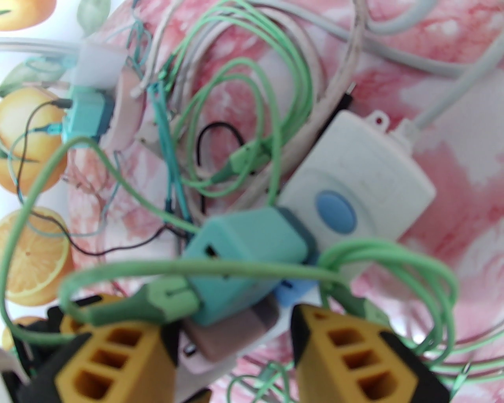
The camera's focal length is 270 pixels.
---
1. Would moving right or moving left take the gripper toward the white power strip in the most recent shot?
Right
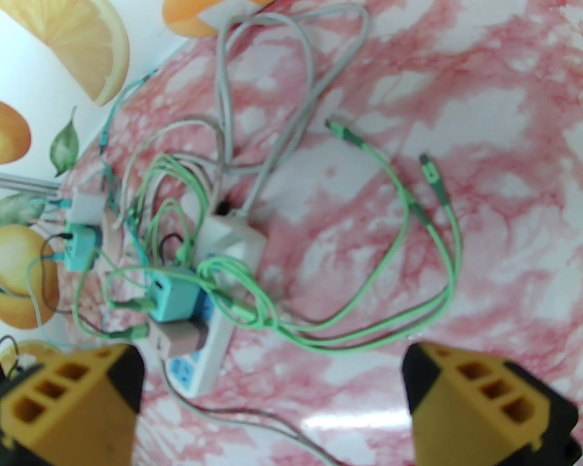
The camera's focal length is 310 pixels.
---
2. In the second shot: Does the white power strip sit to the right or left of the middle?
Left
